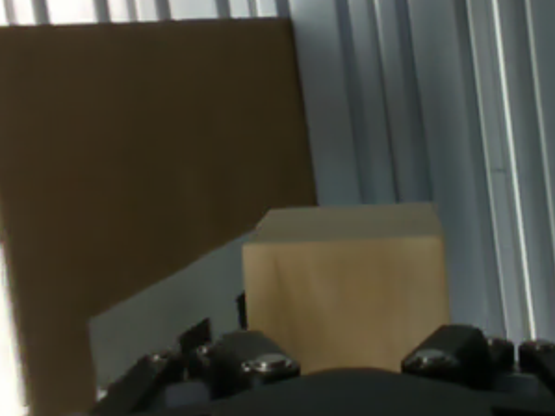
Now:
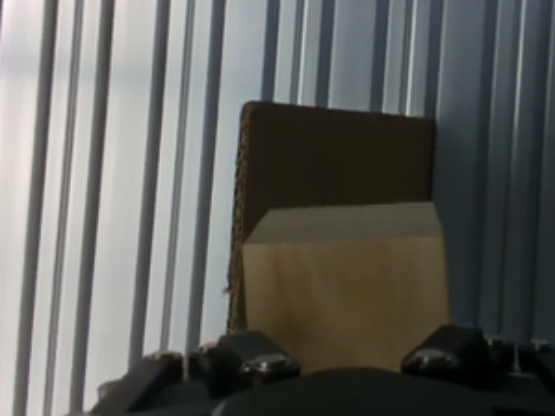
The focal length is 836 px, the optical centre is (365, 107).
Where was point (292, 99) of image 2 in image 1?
[130, 21]
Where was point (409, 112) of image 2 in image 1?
[259, 12]
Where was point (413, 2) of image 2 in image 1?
out of view
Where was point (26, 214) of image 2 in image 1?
out of view
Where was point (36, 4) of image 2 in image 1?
out of view
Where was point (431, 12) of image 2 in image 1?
out of view
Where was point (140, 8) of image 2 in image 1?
out of view
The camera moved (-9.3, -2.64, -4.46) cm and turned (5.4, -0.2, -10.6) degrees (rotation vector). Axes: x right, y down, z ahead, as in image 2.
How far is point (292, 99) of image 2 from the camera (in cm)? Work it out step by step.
In image 1: (130, 21)
Lens distortion: small
Corrected for the turn = (130, 21) rotated by (-5.4, 0.2, 10.6) degrees = (147, 59)
Shift in x = 147 - 292 = -145 px
Pixels from centre = 147 - 365 = -218 px
Depth = (focal length * move right - pixels from centre * move ahead) / shift = (836 * (-9.3) - (-218) * (-4.46)) / (-145) = (-7774.8 - 972.28) / (-145) = -8747.08 / (-145) = 60.3 cm
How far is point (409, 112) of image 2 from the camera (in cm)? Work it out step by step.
In image 1: (259, 12)
Lens distortion: small
Corrected for the turn = (259, 12) rotated by (-5.4, 0.2, 10.6) degrees = (275, 73)
Shift in x = 275 - 409 = -134 px
Pixels from centre = 275 - 365 = -90 px
Depth = (focal length * move right - pixels from centre * move ahead) / shift = (836 * (-9.3) - (-90) * (-4.46)) / (-134) = (-7774.8 - 401.4) / (-134) = -8176.2 / (-134) = 61.0 cm
